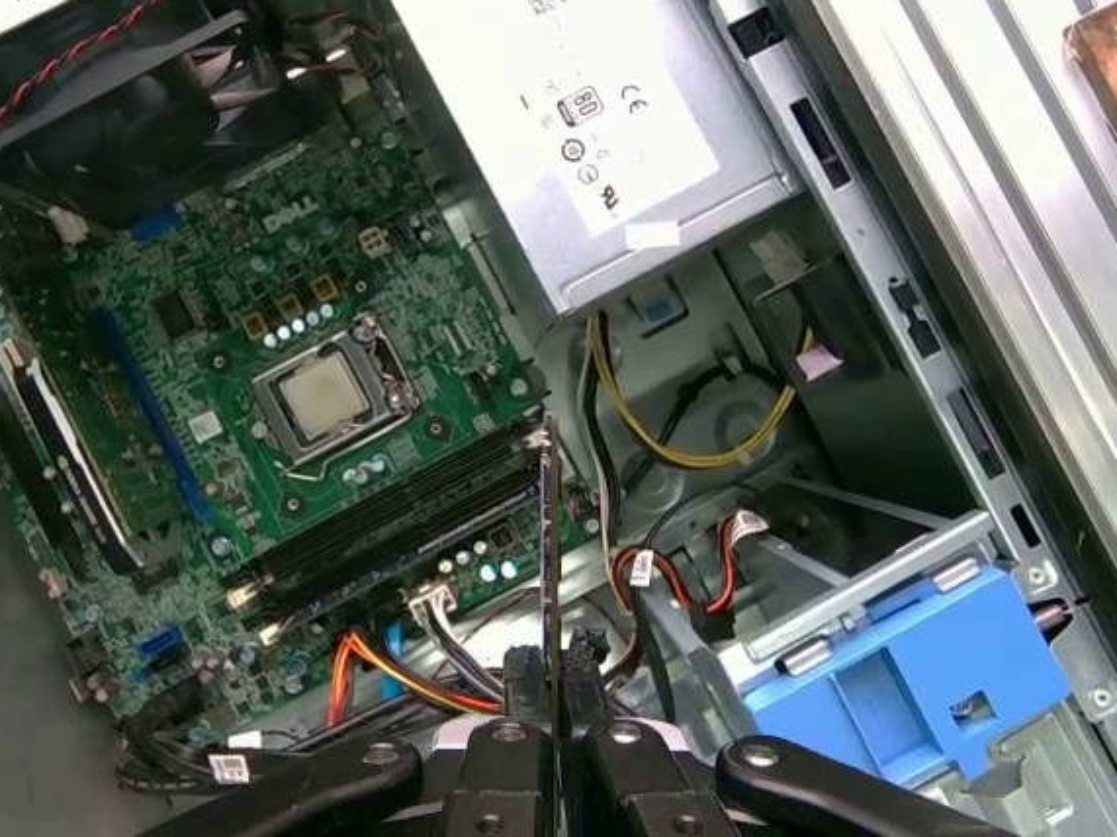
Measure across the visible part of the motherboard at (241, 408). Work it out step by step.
Real size ~ 24.2 cm
Opposite edges: (13, 509), (489, 299)
Size in pixels = sqrt((489 - 13)**2 + (509 - 299)**2) = 520 px
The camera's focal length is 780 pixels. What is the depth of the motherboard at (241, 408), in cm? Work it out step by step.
Distance from the camera = focal length * real size / size in pixels = 780 * 24.2 / 520 = 36.3 cm
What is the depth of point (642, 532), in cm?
36.8
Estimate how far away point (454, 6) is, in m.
0.224
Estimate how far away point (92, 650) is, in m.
0.347
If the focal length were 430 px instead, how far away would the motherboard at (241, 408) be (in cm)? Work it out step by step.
Distance from the camera = focal length * real size / size in pixels = 430 * 24.2 / 520 = 20.0 cm
